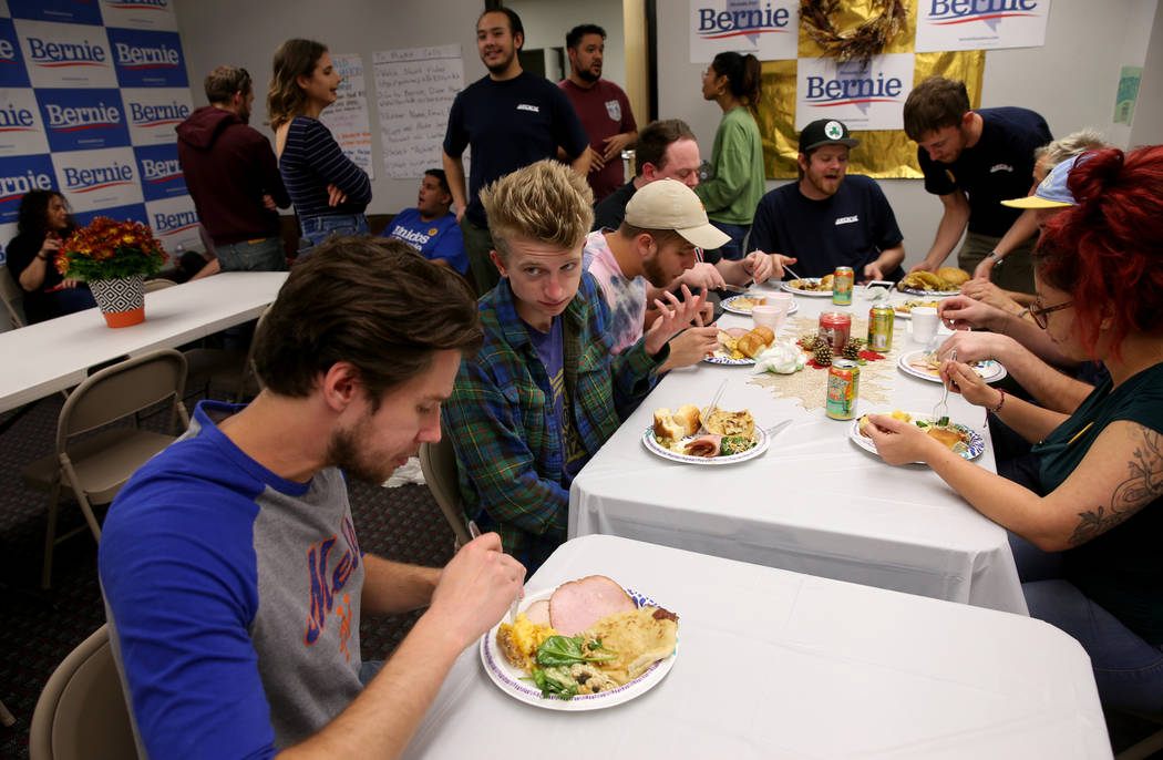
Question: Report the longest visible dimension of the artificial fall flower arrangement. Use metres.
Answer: 0.326

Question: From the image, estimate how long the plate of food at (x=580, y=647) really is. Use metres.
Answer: 0.253

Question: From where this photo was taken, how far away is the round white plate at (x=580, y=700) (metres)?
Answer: 0.989

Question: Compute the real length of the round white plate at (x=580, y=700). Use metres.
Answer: 0.227

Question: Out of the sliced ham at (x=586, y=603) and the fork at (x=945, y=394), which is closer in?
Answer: sliced ham

